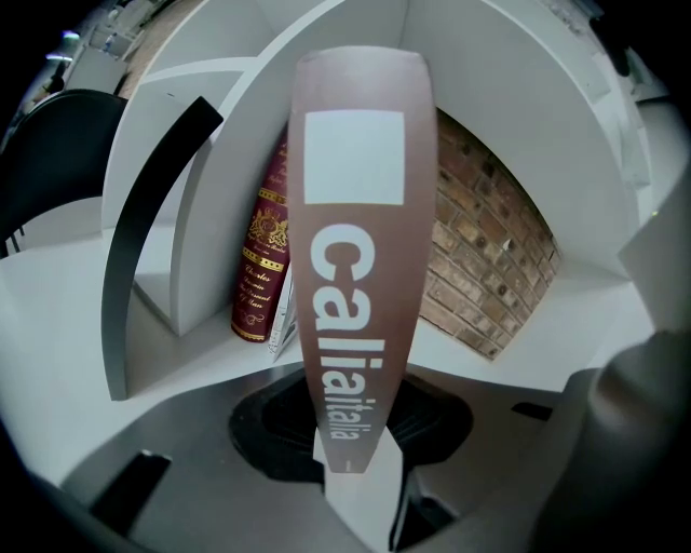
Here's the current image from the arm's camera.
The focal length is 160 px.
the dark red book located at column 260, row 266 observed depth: 14.9 cm
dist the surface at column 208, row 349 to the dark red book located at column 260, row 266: 11.4 cm
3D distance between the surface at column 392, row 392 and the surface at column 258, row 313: 15.7 cm
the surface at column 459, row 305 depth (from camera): 41.7 cm
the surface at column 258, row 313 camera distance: 16.7 cm
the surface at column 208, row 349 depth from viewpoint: 14.0 cm
